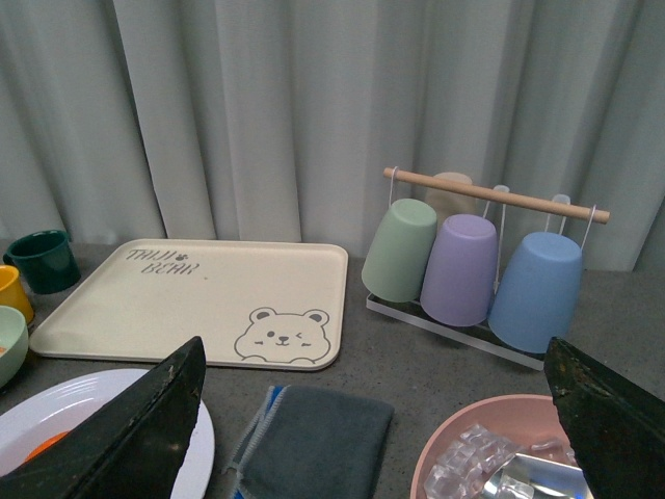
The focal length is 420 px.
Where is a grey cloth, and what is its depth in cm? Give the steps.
Location: (310, 444)
Opposite edges: (239, 442), (382, 442)
Size in the image = 382 - 239 = 143 px
Actual size ≈ 13.1 cm
Distance = focal length * actual size / size in the image = 420 * 13.1 / 143 = 38.5 cm
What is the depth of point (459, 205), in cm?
51.7
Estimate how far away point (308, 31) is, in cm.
53.4
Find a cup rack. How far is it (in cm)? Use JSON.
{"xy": [479, 337], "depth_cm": 48.7}
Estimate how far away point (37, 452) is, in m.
0.377
